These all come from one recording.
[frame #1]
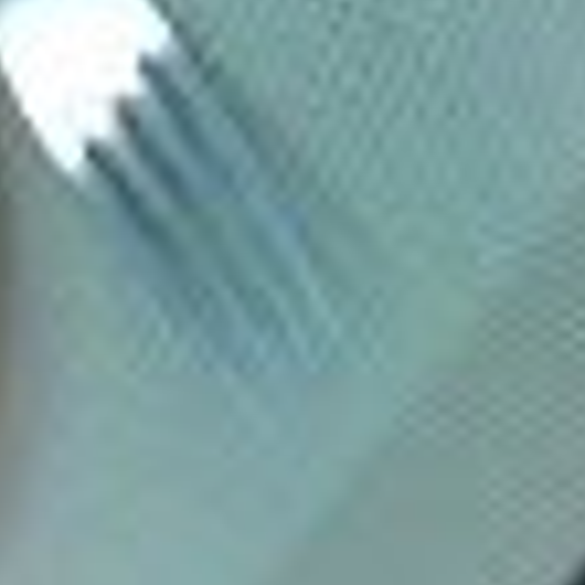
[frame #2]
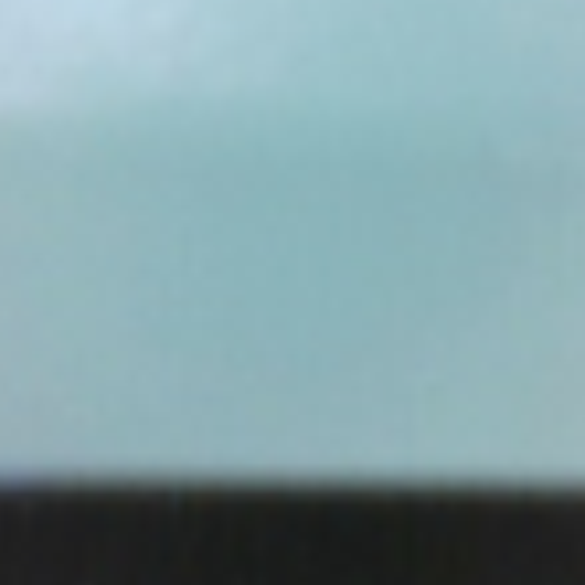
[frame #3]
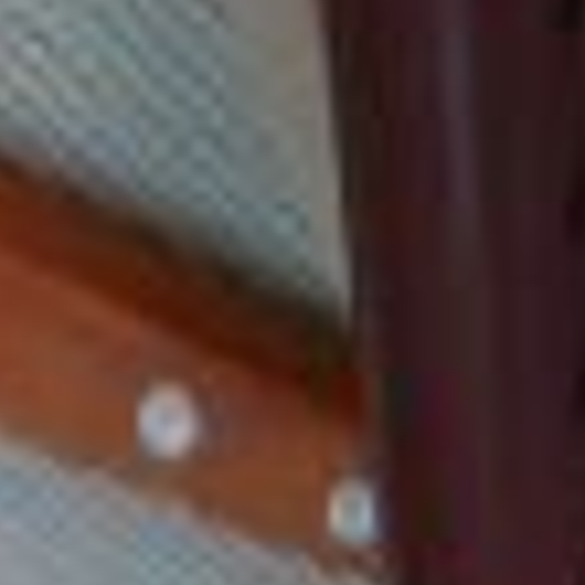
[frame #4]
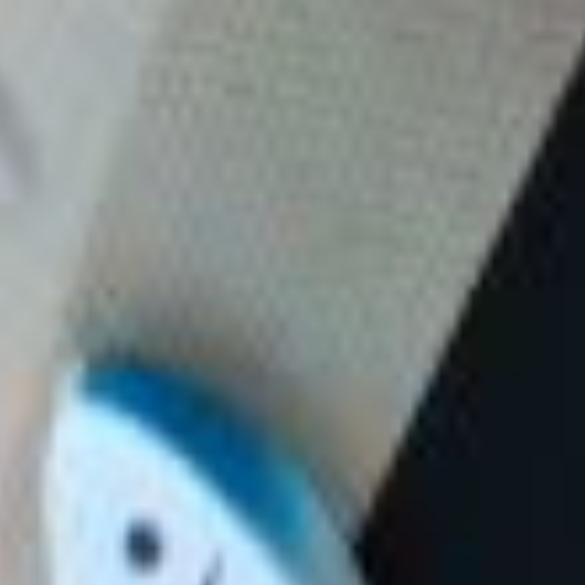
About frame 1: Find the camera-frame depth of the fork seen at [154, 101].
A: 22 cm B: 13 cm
A

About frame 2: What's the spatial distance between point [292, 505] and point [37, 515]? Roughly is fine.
3 cm

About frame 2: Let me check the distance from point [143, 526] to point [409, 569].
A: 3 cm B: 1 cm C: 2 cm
A

